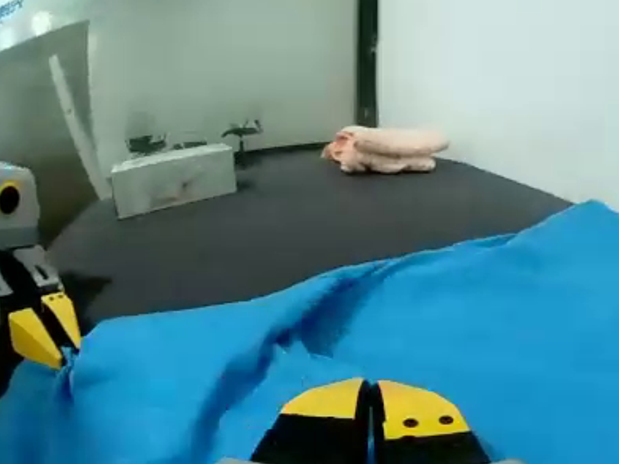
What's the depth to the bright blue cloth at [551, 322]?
The depth is 16.0 cm.
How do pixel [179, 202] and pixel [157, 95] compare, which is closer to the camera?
Pixel [179, 202], by the look of it.
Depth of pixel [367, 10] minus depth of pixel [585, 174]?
41.5 cm.
